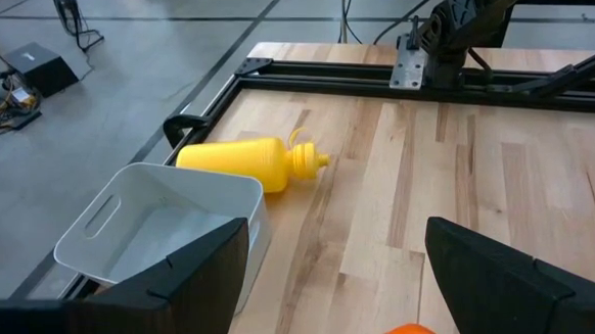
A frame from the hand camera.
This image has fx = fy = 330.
(1) Which is closer to where the photo was taken from, point (168, 61) or point (243, 196)?
A. point (243, 196)
B. point (168, 61)
Solution: A
(2) depth from camera for point (373, 93)
A. 22.0 inches
B. 37.2 inches
Solution: A
(3) Compare the depth of point (388, 309) and point (54, 140). Which is farther?
A. point (388, 309)
B. point (54, 140)
Solution: B
(4) Is point (104, 134) nearer to the camera than point (485, 105), or the other way round?
A. point (485, 105)
B. point (104, 134)
Solution: A
(5) how far between point (243, 196) and point (388, 309)
A. 18.7 inches
B. 12.1 inches
C. 7.8 inches
Solution: C
